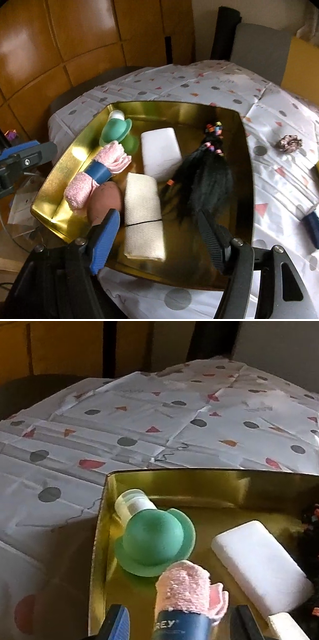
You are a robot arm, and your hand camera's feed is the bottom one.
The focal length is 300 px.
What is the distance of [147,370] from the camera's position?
4.876 feet

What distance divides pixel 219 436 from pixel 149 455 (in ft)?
0.45

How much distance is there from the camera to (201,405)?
1.938 feet

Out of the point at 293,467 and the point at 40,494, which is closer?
the point at 40,494

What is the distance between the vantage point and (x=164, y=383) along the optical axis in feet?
2.27

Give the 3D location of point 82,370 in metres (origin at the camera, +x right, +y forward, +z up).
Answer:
(-0.296, 1.087, 0.432)

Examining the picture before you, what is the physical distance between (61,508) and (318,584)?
0.28 m

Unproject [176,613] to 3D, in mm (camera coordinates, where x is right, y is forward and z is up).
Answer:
(11, 195, -93)

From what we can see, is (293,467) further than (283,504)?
Yes

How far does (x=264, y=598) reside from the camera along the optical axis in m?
0.22

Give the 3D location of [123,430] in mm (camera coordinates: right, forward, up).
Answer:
(-59, 488, 83)

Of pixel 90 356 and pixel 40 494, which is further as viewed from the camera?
pixel 90 356

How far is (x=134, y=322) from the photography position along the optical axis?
1.23 metres

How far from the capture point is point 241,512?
337 millimetres

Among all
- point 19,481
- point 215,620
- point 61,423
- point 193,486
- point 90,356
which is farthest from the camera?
point 90,356

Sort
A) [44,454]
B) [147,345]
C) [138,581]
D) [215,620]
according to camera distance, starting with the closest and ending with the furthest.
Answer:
[215,620] → [138,581] → [44,454] → [147,345]

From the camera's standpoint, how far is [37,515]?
322 millimetres

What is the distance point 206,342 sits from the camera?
1.10 metres

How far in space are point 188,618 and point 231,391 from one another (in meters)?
0.58

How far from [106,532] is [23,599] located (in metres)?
0.10

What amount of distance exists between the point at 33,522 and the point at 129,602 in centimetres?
14.8

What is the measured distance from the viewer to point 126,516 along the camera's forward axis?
27.7cm

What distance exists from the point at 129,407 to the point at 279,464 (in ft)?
0.97
